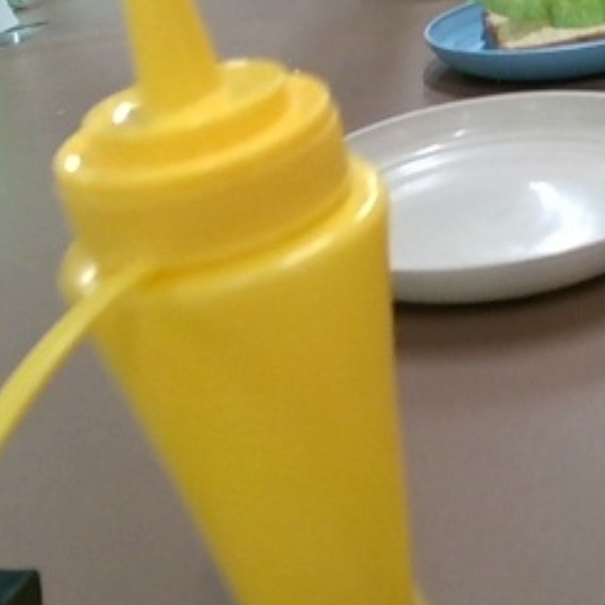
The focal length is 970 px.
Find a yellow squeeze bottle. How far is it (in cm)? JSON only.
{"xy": [210, 180], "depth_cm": 10.9}
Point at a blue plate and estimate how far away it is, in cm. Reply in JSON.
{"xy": [476, 53], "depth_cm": 60.9}
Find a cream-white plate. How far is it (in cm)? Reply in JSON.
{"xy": [526, 192], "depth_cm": 44.7}
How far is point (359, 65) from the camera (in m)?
0.737
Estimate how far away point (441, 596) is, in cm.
24.1
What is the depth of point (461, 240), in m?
0.411
